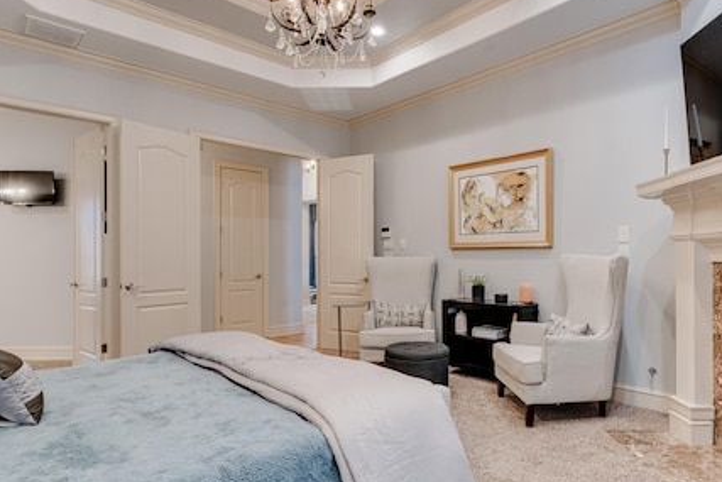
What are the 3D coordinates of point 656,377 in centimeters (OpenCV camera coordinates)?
(209, 97, 291)

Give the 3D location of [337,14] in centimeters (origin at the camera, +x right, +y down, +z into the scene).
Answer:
(-12, -134, 272)

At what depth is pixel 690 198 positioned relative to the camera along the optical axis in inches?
95.0

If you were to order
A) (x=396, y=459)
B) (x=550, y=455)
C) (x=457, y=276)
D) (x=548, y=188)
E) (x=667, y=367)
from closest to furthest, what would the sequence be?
(x=396, y=459) < (x=550, y=455) < (x=667, y=367) < (x=548, y=188) < (x=457, y=276)

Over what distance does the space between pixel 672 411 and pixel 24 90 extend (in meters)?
5.01

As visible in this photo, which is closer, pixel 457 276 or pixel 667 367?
pixel 667 367

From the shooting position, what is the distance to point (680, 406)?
2.43 metres

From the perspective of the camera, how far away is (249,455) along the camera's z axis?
1.17 metres

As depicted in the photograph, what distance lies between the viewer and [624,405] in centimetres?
303

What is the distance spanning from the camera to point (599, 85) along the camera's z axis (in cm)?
327

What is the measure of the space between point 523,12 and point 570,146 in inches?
42.0

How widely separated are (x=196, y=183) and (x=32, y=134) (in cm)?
242

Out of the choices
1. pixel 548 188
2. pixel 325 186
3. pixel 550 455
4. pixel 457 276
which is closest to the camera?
pixel 550 455

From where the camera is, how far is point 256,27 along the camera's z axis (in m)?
3.94

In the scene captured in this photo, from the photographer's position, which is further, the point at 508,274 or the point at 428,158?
the point at 428,158

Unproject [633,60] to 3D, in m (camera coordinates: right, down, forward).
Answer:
(1.98, -1.30, 3.07)

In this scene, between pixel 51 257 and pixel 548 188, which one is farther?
pixel 51 257

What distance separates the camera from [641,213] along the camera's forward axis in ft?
9.90

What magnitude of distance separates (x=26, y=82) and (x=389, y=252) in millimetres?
3450

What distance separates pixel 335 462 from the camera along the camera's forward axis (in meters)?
1.27

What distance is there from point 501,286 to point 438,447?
277cm

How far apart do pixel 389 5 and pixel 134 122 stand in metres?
2.31

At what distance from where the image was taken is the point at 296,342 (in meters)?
5.97
